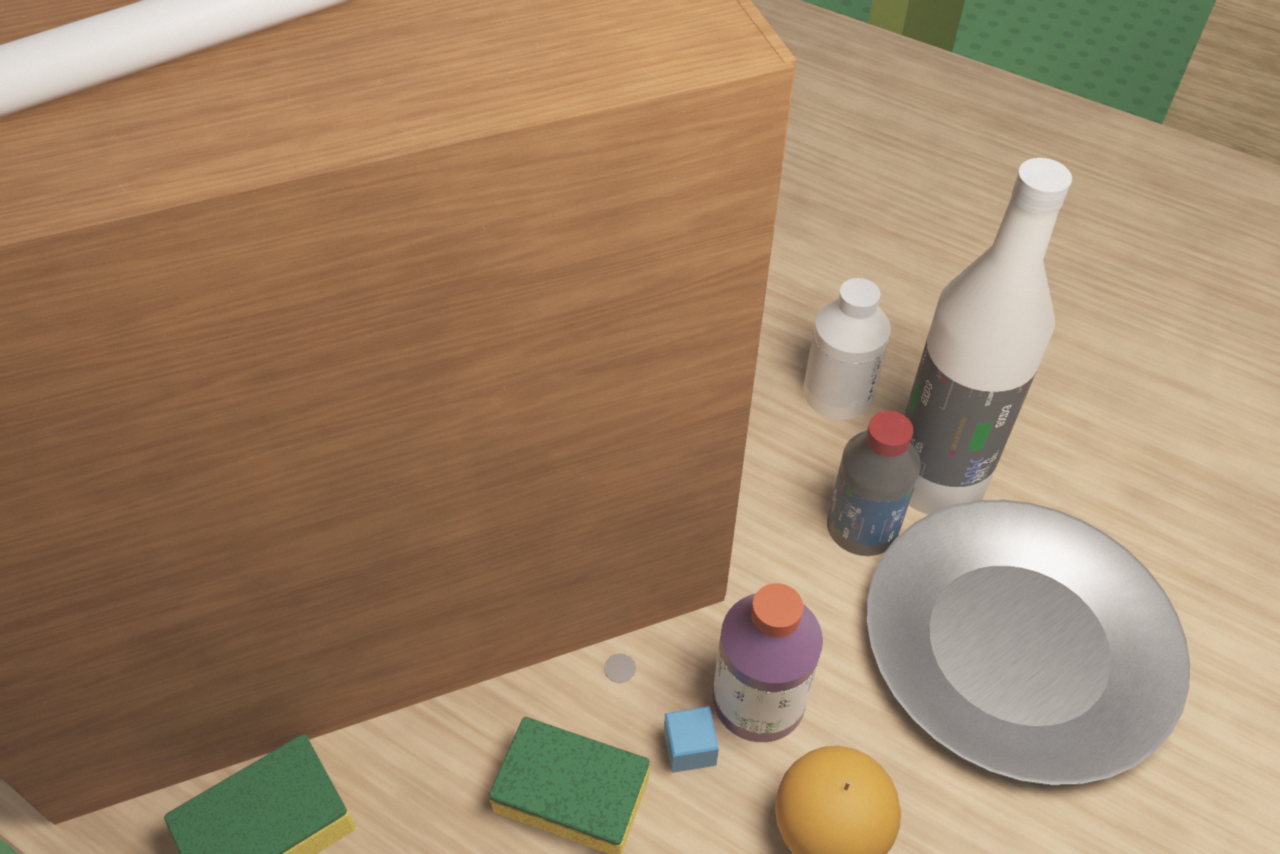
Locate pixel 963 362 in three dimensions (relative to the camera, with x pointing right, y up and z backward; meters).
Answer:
(0.211, 0.042, -0.764)

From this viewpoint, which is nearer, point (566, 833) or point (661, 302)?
point (661, 302)

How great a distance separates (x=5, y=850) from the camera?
5.416 feet

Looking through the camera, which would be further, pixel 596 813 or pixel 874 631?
pixel 874 631

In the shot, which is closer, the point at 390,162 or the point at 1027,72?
the point at 390,162

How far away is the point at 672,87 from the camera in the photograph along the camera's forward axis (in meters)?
0.483

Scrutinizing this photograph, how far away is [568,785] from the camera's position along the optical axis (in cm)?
73.2

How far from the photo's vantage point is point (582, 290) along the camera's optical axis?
1.800 ft

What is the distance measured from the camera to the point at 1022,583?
853 mm

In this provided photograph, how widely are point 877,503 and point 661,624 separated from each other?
175 millimetres

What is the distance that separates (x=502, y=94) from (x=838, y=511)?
46.8 centimetres

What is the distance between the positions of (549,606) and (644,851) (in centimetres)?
16.4

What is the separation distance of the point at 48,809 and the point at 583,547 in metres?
0.370

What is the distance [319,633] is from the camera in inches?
27.06

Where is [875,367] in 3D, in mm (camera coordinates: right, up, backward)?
(183, 46, -911)

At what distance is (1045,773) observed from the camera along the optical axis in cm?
74.9

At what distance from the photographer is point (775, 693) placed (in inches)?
28.41
